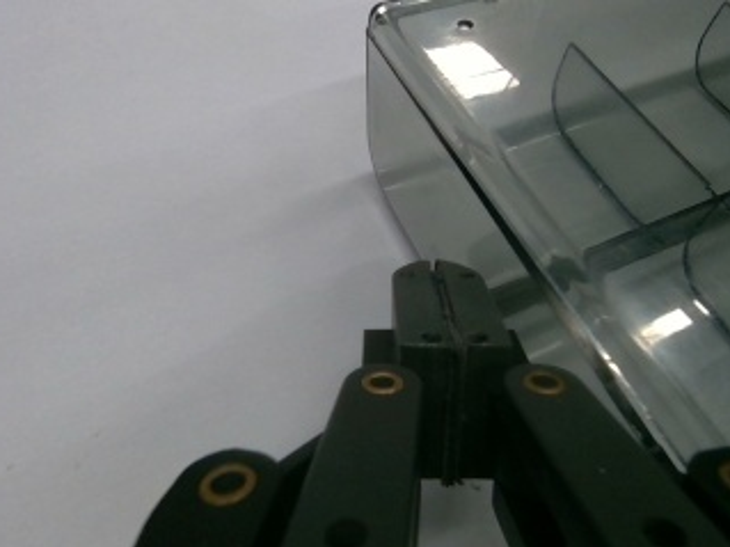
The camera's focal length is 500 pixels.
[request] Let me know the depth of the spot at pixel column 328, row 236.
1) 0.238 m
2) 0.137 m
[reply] 2)
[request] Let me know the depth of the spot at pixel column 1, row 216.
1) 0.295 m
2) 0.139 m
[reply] 2)
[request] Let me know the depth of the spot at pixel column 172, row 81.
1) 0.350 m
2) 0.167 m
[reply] 2)
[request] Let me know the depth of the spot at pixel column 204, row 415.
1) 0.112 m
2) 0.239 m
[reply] 1)
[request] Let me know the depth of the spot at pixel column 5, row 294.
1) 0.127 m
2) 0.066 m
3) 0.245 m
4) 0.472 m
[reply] 1)
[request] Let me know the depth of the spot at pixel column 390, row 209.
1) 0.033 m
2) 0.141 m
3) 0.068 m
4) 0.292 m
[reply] 2)
